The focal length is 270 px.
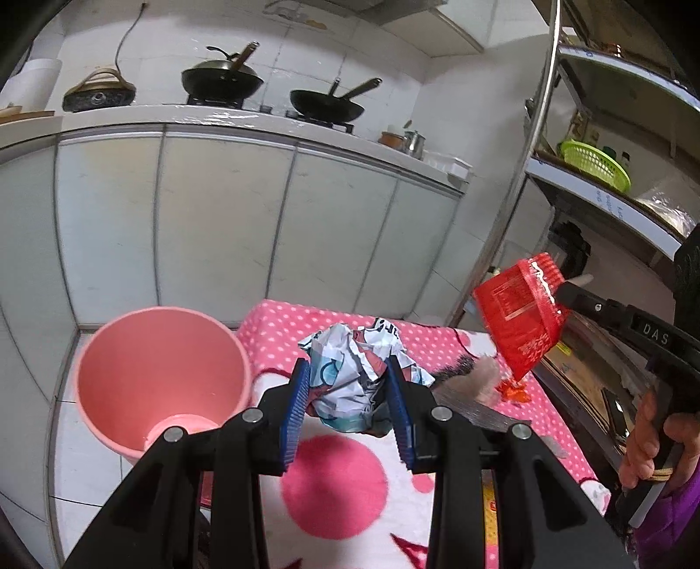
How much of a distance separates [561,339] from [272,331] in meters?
0.738

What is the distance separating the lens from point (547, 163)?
428 millimetres

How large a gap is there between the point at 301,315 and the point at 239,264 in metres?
0.535

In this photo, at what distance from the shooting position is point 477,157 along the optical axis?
3.221 feet

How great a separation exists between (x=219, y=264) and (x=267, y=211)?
0.751 ft

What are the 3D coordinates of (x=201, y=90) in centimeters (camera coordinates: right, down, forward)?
(-49.3, -69.2, 60.1)

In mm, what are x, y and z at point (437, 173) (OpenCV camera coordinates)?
(352, -487, 946)

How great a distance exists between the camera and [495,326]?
198mm

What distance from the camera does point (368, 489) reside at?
20.6 centimetres

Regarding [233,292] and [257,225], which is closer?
[257,225]

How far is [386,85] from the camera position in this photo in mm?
1143

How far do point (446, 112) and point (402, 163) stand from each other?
613 millimetres

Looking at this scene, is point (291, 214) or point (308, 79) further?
point (308, 79)

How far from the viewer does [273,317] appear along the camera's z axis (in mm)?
365

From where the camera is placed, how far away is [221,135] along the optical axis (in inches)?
22.57

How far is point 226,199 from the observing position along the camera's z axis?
688 millimetres

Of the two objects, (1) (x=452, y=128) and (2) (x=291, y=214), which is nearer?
(2) (x=291, y=214)

